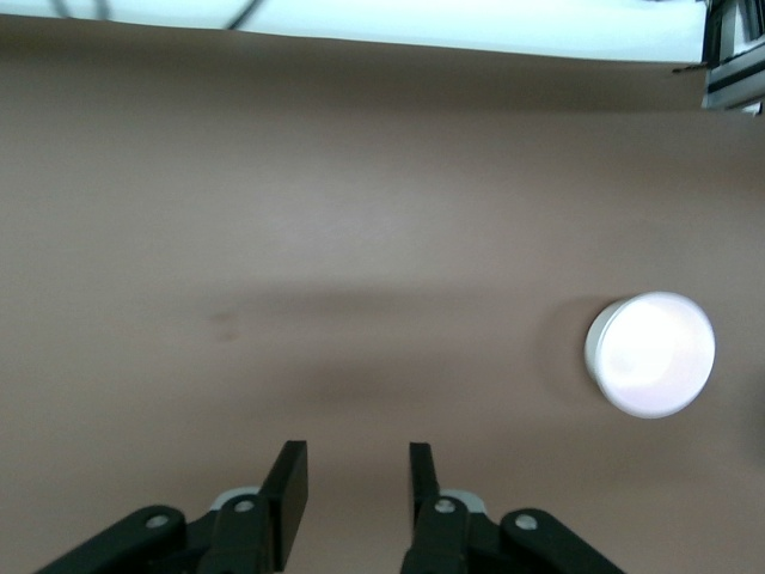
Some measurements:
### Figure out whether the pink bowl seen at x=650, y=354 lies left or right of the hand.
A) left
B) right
B

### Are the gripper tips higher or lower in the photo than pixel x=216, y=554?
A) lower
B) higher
B

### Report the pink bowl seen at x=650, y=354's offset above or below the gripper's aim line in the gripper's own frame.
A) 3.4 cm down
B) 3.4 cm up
A

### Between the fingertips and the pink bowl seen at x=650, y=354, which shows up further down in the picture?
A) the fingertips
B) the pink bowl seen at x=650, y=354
A

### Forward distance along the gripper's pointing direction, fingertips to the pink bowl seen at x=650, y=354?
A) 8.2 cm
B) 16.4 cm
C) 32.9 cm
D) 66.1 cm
C

